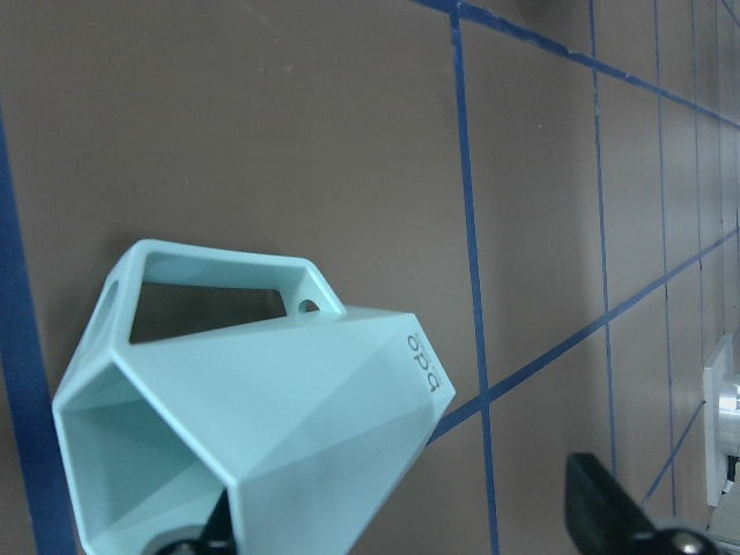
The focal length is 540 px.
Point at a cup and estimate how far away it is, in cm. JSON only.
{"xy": [266, 416], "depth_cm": 12.5}
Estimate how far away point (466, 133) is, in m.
0.32
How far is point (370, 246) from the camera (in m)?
0.26
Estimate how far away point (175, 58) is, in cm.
18.1
